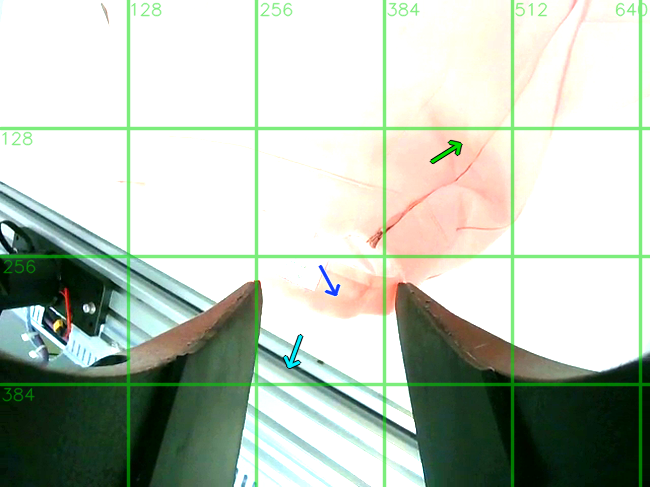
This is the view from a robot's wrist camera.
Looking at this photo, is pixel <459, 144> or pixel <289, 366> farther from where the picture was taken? pixel <289, 366>
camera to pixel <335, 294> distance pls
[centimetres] 31.1 cm
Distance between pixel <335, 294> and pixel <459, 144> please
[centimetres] 14.3 cm
